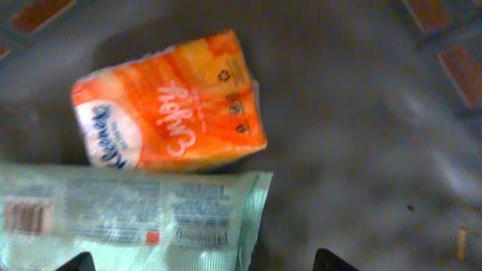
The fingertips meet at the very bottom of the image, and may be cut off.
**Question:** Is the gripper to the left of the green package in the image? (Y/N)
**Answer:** N

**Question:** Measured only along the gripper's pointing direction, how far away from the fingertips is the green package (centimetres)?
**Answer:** Only counting the approach direction, the green package is forward of the fingertip plane by 2.5 cm.

